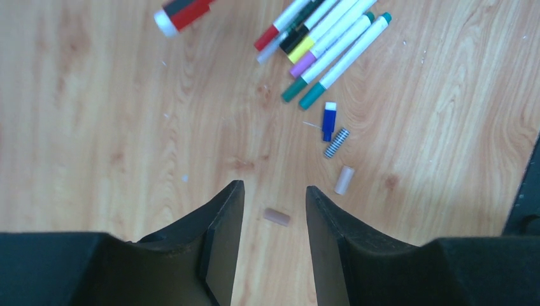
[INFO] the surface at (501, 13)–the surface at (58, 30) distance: 521 millimeters
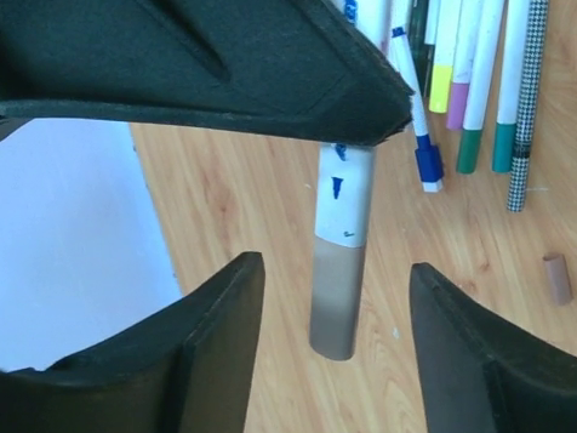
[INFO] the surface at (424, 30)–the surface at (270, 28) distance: 259 millimeters
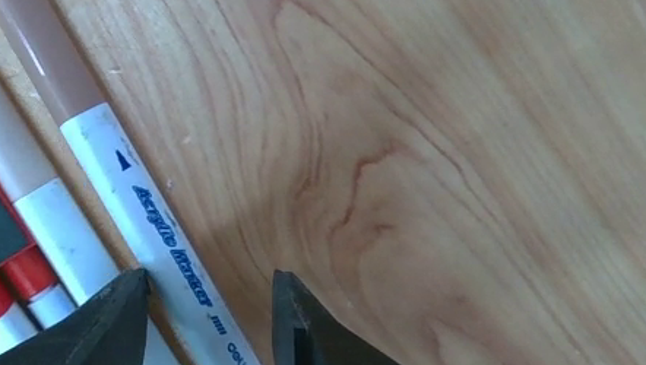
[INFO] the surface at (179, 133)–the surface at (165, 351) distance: 54 millimeters
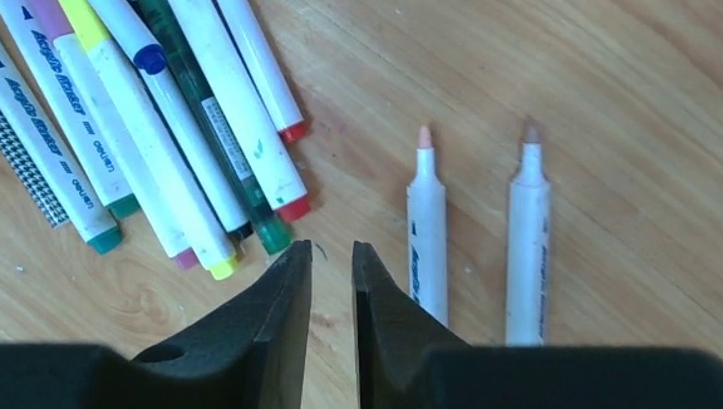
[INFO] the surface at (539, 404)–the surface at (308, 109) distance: 162 millimeters
